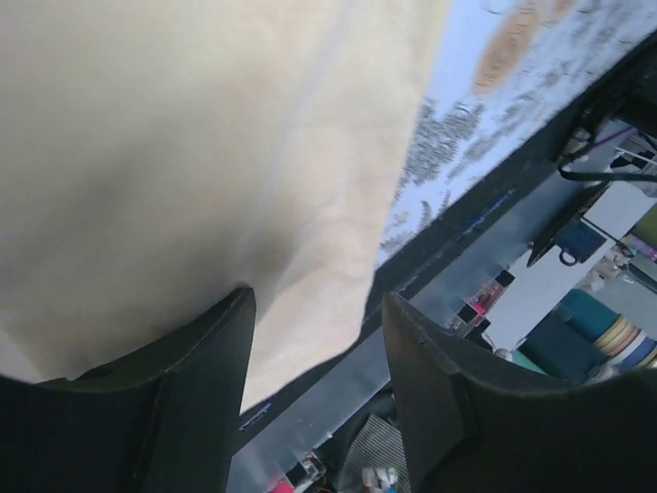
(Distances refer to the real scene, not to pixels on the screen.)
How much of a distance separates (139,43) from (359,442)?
1.041 m

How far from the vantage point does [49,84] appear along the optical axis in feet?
0.205

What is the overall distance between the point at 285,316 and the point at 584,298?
2.498 meters

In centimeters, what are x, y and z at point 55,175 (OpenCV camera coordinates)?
(-4.9, -1.4, 7.4)

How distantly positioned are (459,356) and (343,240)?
98mm

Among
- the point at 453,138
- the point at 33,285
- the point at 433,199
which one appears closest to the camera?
the point at 33,285

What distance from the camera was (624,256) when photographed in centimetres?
235.5

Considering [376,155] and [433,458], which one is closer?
[433,458]

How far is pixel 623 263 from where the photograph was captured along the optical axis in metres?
2.349

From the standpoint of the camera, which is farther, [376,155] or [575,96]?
[575,96]

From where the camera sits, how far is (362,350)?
390 millimetres

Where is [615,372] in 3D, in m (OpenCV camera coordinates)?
(1.489, 0.616, 2.007)

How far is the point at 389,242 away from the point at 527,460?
186 millimetres

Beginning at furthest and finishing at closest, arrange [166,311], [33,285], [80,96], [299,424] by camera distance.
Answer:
[299,424] > [166,311] > [33,285] > [80,96]

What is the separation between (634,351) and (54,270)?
2.588 metres

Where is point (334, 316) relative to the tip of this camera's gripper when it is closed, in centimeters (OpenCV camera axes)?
(0.9, 1.8, 6.9)

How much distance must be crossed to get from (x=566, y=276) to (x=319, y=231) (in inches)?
95.87

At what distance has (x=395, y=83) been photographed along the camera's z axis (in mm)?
127

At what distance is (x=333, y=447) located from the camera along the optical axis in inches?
37.40

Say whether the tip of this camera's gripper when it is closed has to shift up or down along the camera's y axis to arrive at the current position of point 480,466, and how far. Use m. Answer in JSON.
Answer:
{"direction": "down", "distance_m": 0.016}

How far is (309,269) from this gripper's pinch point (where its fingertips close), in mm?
28

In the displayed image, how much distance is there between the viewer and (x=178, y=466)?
2.86 inches

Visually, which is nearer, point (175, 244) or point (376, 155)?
point (175, 244)

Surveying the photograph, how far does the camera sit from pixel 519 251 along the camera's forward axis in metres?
0.733

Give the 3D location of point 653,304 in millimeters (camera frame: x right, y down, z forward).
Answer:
(1887, 307, 2253)

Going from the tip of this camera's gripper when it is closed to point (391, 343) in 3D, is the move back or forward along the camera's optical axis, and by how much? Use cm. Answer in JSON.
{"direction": "back", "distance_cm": 2.1}

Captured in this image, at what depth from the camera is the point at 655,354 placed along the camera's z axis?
2.026 meters
